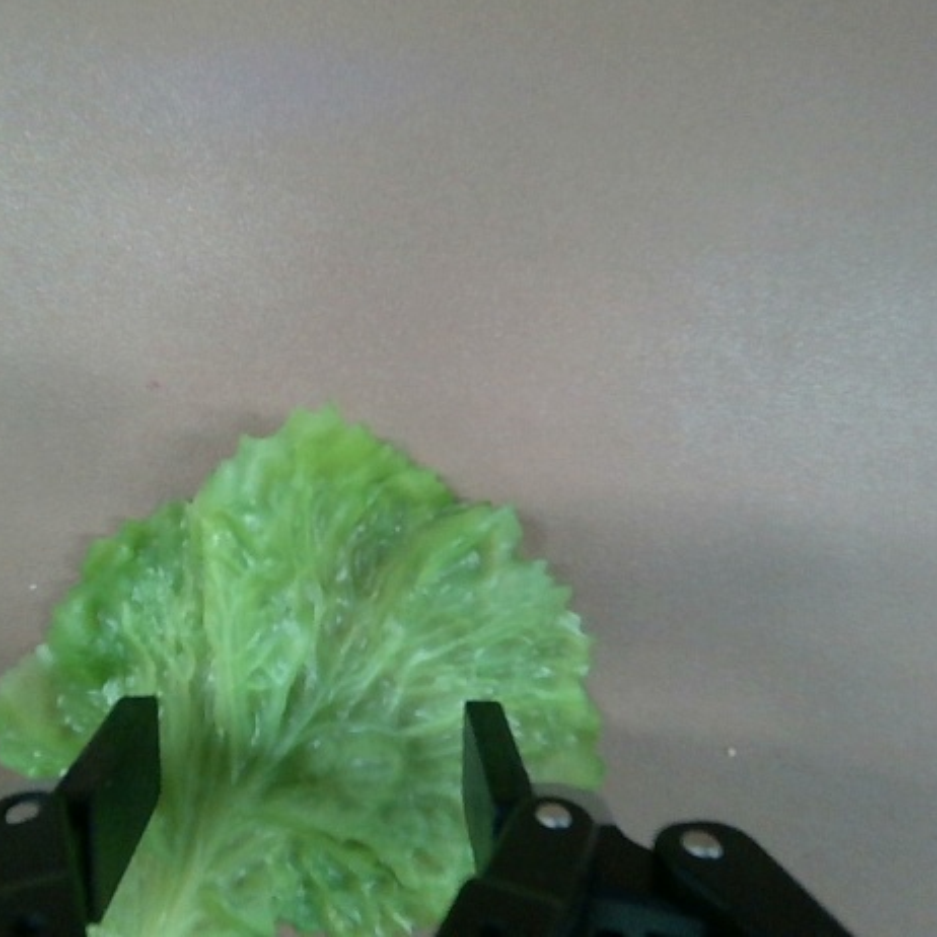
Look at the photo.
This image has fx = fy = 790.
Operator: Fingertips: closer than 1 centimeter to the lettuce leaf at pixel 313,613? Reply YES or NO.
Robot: NO.
